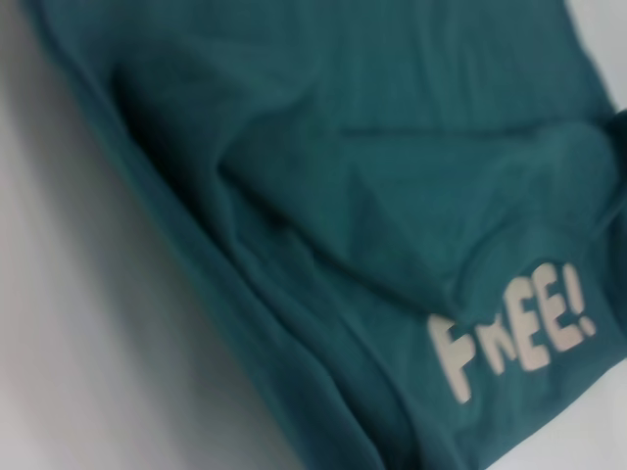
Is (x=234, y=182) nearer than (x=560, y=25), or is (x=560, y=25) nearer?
(x=234, y=182)

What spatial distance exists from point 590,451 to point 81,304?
1.122 ft

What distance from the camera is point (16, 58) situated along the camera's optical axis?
0.188m

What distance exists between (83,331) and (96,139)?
64 millimetres

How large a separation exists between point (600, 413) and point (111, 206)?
14.23 inches

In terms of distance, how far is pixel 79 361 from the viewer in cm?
18.0

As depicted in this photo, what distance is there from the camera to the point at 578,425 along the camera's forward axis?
0.384 meters

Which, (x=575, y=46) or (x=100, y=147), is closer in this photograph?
(x=100, y=147)

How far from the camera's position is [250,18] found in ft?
0.865

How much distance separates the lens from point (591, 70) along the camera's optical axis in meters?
0.542

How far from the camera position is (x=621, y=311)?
457 mm

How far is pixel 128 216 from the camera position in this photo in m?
0.202

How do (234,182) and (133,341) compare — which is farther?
(234,182)

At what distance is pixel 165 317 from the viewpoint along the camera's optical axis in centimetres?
20.3

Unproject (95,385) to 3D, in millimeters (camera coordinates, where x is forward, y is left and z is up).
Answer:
(182, 64, -44)

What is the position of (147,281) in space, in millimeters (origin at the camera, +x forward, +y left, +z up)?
(202, 54, -14)

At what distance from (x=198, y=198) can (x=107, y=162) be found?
0.116 feet
